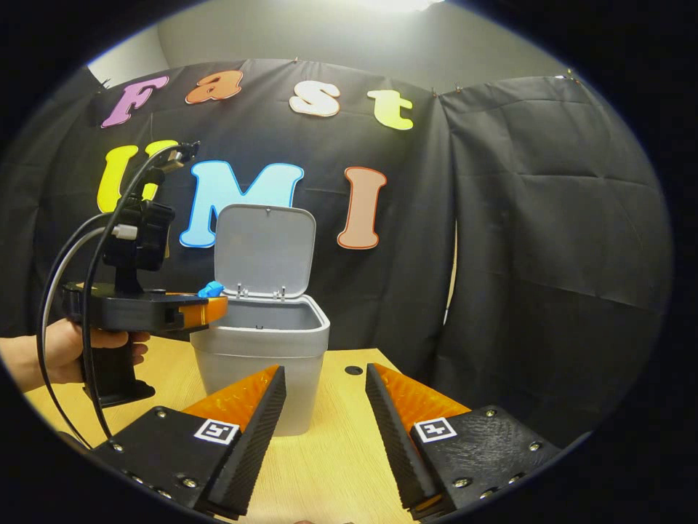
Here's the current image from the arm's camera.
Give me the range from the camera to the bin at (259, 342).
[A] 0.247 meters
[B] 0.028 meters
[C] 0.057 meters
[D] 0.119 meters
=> A
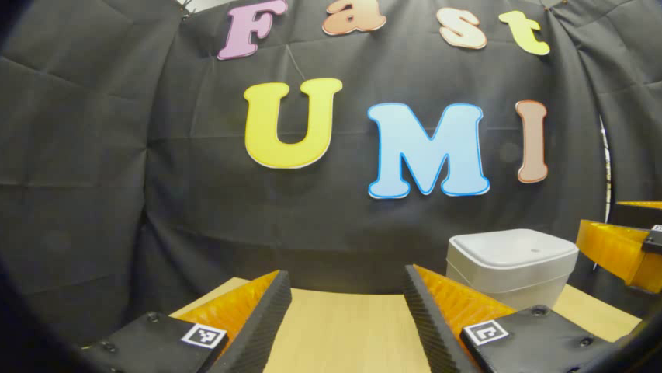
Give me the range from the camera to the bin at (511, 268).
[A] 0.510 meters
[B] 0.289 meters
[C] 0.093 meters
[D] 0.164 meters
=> B
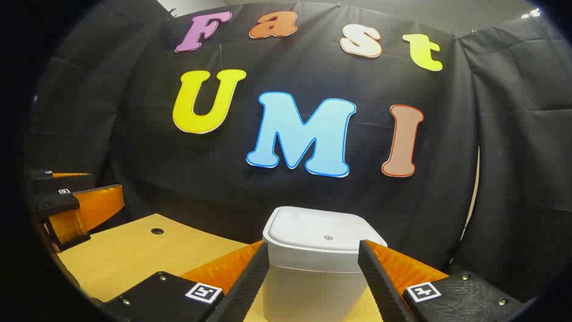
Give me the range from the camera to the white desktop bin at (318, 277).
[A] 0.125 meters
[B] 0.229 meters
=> B
